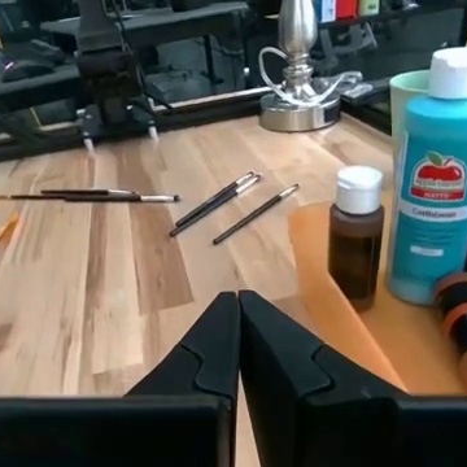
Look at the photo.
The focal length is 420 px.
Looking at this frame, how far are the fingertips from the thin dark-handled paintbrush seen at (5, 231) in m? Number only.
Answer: 0.435
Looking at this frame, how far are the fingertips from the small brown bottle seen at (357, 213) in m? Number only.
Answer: 0.174
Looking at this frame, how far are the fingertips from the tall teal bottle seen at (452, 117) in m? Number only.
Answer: 0.186
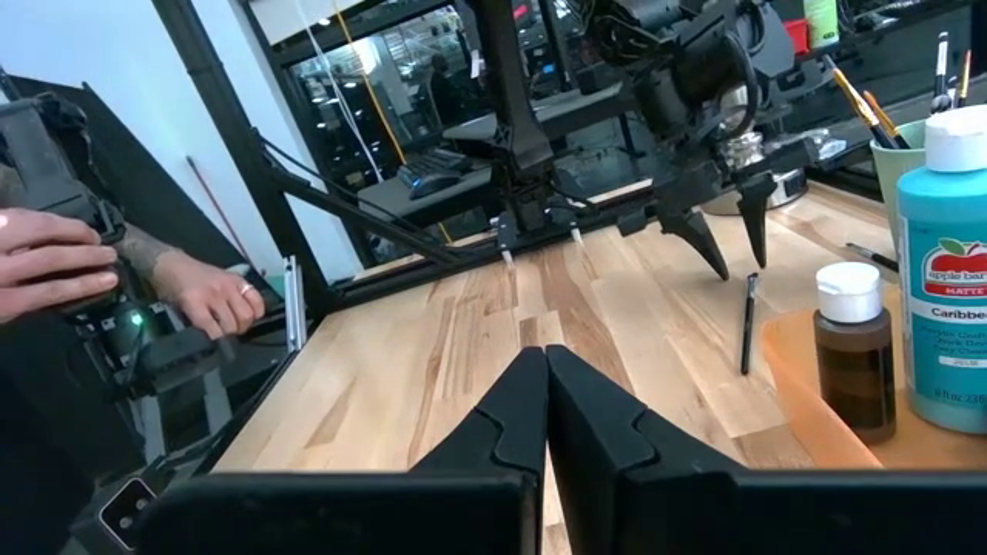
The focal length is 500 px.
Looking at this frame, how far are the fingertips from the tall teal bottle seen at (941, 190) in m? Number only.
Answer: 0.220
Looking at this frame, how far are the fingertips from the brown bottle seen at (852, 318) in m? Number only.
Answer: 0.213
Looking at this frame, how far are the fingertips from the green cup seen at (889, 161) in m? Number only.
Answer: 0.391
